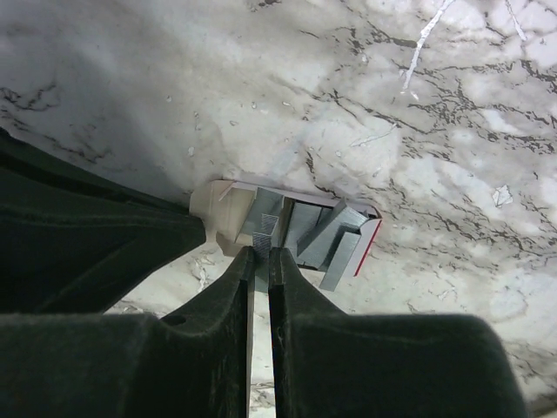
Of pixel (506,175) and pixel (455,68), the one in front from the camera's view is pixel (455,68).
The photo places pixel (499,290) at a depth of 19.0 centimetres.
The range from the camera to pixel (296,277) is 10.5 centimetres.
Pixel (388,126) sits 14.0 centimetres from the camera.
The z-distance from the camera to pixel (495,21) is 11.7 centimetres.
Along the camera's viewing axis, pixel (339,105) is 13.7 centimetres out.
